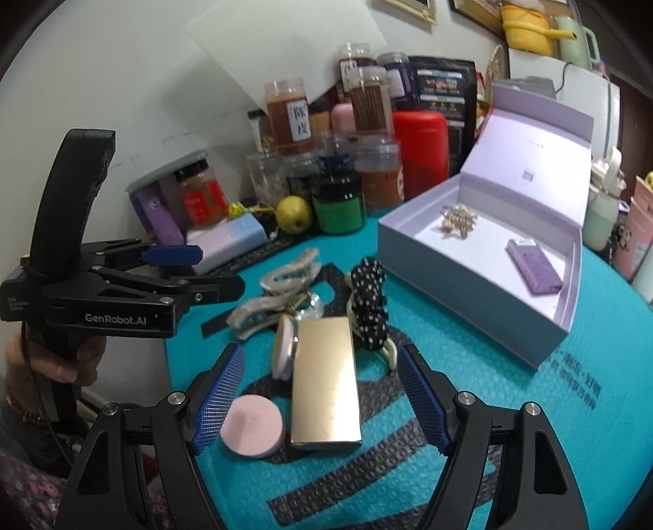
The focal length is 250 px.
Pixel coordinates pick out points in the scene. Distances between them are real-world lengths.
The Euclidean distance from the spot at pixel (391, 283) to the spot at pixel (181, 402) measures 0.24 m.
The distance between the lens and the spot at pixel (385, 230) is 0.25 m.
When the spot at pixel (391, 283) and the spot at pixel (181, 402) are compared by camera distance, the farther is the spot at pixel (391, 283).
The Euclidean distance from the spot at pixel (149, 98) to the spot at pixel (385, 230) measures 0.42 m.
